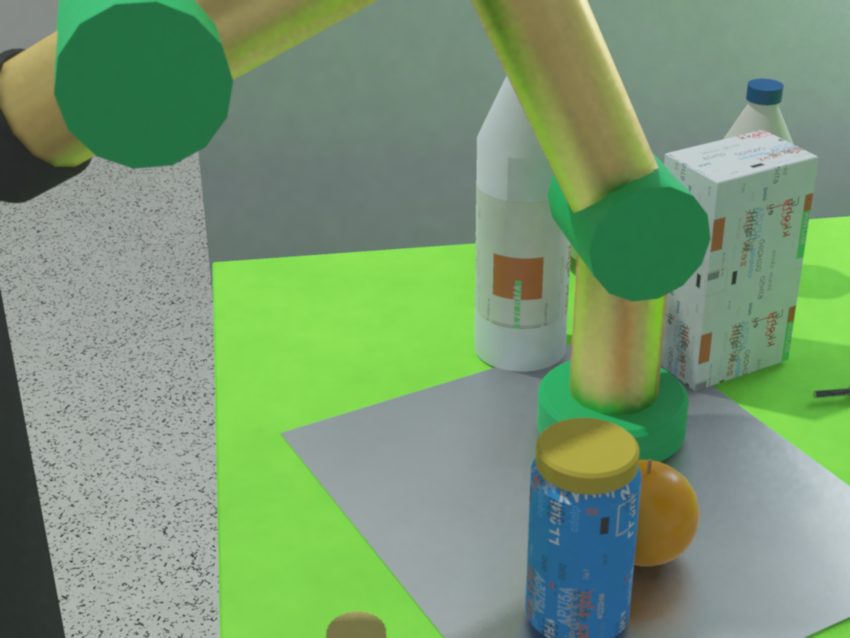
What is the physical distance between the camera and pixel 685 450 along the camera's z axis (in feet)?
3.282

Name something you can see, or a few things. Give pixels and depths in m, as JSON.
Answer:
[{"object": "jar", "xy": [582, 529], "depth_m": 0.773}, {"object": "bolt", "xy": [831, 393], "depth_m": 1.057}]

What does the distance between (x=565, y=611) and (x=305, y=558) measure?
0.189 m

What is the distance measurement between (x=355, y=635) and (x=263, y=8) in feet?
1.191

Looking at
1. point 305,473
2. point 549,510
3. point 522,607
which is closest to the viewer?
point 549,510

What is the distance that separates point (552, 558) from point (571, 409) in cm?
21.0

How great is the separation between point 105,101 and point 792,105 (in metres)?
1.016

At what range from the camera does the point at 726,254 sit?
101.6 centimetres

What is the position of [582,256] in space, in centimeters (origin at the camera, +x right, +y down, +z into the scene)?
(10.6, -4.2, 91.3)

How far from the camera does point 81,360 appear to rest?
264.8 centimetres

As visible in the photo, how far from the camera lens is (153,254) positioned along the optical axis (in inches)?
119.68

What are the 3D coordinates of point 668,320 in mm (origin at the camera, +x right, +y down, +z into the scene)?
(193, 1, 1076)

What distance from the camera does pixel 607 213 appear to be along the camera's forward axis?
87.7 centimetres

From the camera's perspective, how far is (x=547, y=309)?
107.3cm

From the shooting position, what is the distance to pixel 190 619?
201.1 cm

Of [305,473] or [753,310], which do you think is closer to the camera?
[305,473]

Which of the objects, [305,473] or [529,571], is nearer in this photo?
[529,571]

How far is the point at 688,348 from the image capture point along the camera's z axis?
1.062 m
